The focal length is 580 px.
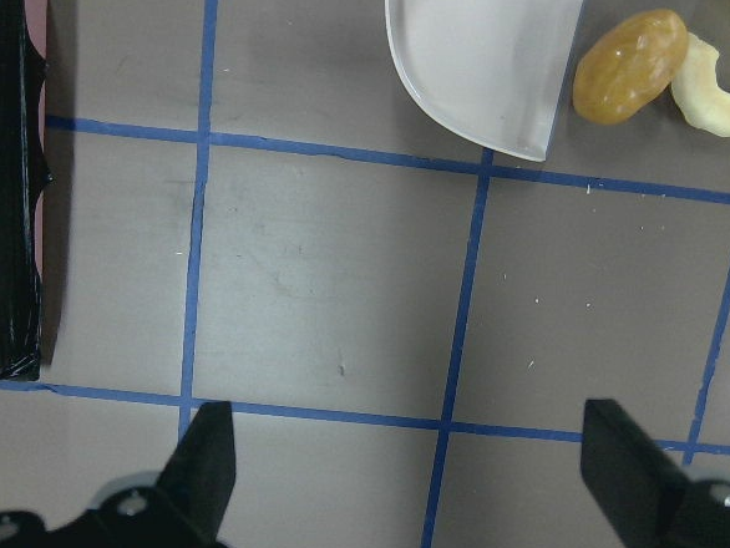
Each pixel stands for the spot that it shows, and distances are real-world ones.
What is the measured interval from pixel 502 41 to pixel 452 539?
459 mm

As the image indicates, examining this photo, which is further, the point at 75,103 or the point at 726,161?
the point at 726,161

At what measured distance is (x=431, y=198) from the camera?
49.8 centimetres

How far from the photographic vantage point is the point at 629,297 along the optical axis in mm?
524

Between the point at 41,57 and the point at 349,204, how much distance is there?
0.846 feet

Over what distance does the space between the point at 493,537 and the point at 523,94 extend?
16.38 inches

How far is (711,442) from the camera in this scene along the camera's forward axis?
55.9 cm

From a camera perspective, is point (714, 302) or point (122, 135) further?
point (714, 302)

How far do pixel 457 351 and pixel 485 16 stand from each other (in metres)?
0.28

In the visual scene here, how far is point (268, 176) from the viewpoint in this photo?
48.8 cm

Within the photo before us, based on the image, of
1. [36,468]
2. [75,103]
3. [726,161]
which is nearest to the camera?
[75,103]

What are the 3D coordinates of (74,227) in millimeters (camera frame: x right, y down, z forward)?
(-245, -39, 491)

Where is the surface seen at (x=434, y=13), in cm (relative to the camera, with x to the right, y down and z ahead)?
(5.5, -21.0, 46.4)

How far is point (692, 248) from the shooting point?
0.52m

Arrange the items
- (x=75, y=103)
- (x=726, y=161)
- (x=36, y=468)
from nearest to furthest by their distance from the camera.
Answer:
(x=75, y=103) < (x=726, y=161) < (x=36, y=468)

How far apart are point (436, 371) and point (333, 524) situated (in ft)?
0.59

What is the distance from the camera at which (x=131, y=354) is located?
51.6cm

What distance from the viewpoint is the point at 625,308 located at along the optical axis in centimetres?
52.6

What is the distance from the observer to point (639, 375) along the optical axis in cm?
54.1

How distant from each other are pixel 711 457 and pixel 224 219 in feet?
1.68

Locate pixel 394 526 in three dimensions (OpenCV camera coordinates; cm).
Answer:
(2.8, 24.2, 56.4)

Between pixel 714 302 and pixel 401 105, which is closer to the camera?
pixel 401 105

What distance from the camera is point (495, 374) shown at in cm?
53.5
